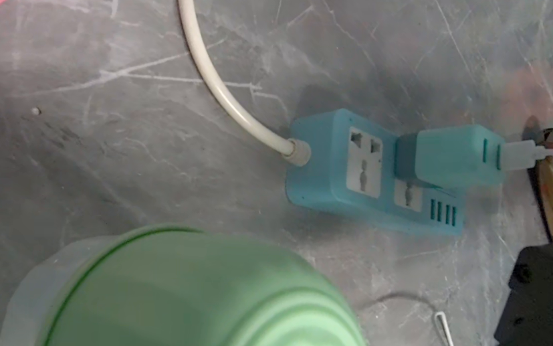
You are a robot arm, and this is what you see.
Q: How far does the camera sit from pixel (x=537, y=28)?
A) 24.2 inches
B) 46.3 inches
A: A) 24.2 inches
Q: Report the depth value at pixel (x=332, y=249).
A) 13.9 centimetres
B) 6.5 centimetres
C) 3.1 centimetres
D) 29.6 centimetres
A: D) 29.6 centimetres
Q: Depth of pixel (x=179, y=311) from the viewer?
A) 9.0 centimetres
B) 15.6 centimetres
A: A) 9.0 centimetres
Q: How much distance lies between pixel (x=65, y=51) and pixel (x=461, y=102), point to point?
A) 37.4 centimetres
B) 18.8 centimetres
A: A) 37.4 centimetres
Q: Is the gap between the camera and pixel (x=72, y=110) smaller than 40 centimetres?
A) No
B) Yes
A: B) Yes
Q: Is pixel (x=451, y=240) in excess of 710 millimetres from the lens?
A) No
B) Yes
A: A) No
